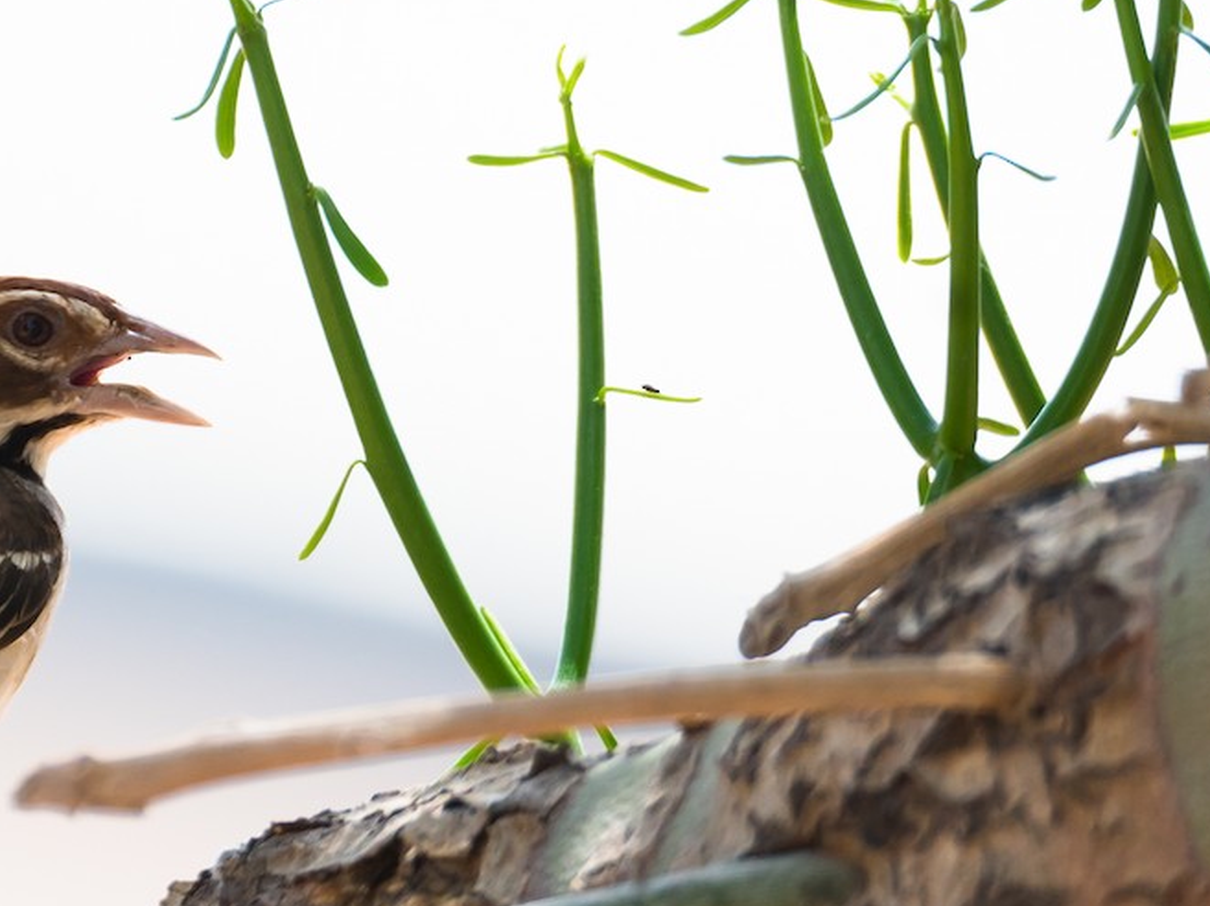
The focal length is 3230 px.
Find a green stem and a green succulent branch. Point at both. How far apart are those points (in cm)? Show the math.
Green stem: pixel (356, 352), depth ≈ 34.5 cm
Green succulent branch: pixel (582, 369), depth ≈ 35.1 cm
Gap in the image plane ≈ 2.5 cm
Depth gap = 35.1 - 34.5 = 0.6 cm
Straight-line distance = √(gap in the image plane² + depth gap²) = √(2.5² + 0.6²) = 2.6 cm
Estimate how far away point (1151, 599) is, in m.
0.238
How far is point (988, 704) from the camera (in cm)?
24.2
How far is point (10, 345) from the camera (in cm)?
55.8
